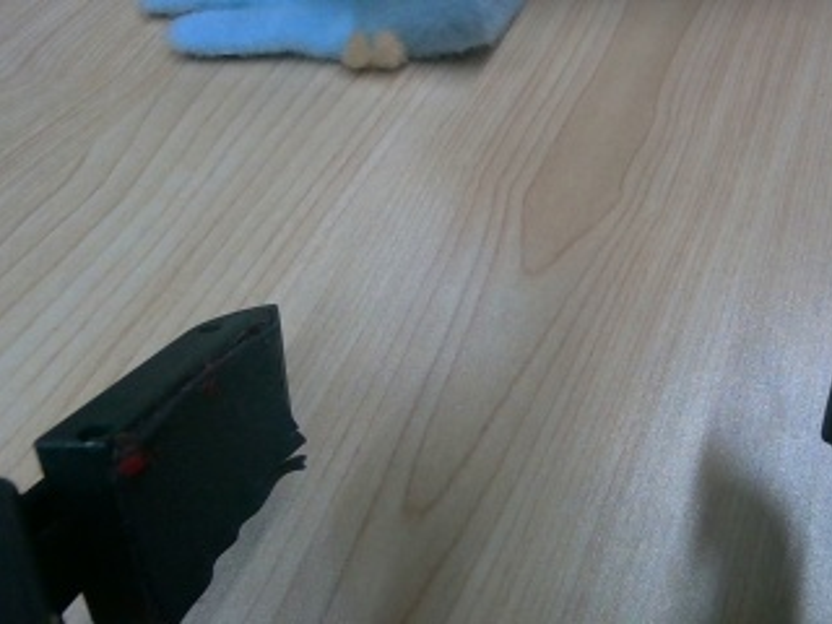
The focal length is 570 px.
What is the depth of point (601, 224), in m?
0.139
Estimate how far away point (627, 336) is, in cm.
12.3
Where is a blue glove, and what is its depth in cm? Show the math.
Pixel: (331, 27)
Edges: (167, 35), (503, 35)
Size in the image = 503 - 167 = 336 px
Actual size ≈ 10.4 cm
Depth = focal length · actual size / size in the image = 570 · 10.4 / 336 = 17.6 cm
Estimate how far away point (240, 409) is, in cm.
7.8
